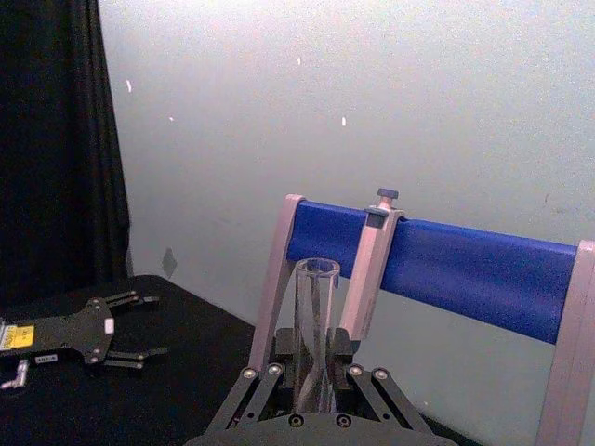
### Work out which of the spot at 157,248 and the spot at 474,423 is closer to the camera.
the spot at 474,423

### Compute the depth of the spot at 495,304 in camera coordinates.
~26.9 centimetres

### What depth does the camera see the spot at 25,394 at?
~47.1 centimetres

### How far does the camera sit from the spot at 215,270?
~74.0 centimetres

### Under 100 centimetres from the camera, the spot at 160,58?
yep

